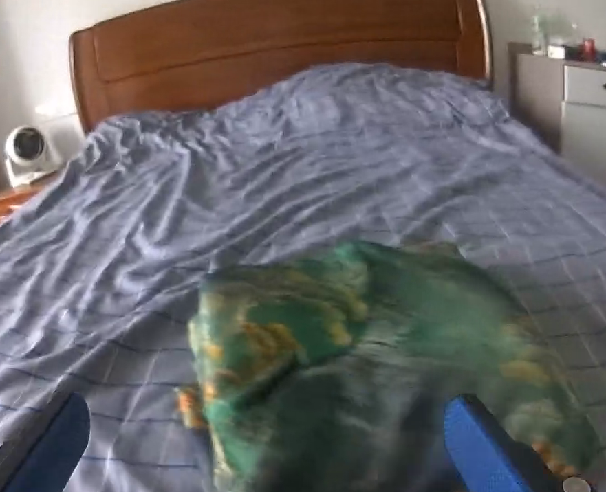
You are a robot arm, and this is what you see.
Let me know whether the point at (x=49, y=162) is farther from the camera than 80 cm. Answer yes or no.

Yes

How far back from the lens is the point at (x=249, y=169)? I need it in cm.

Somewhere near 112.1 cm.

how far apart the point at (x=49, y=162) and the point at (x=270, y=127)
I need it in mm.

Around 1381 mm, point to point.

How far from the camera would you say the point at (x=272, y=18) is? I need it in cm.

It's 175.8 cm away.

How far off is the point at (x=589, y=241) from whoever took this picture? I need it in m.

Around 0.572 m.

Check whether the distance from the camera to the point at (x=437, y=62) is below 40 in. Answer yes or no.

No

